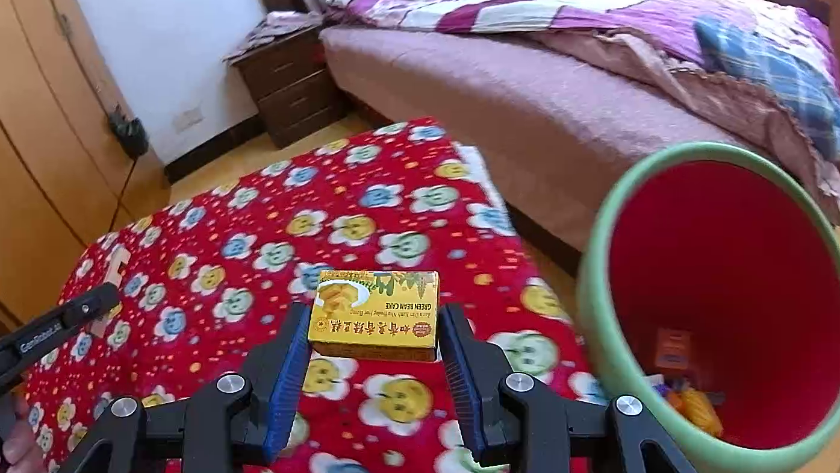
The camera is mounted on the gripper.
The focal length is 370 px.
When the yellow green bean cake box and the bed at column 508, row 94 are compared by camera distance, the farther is the bed.
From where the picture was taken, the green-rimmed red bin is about 7.3 inches away.
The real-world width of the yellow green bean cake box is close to 1.5 inches.
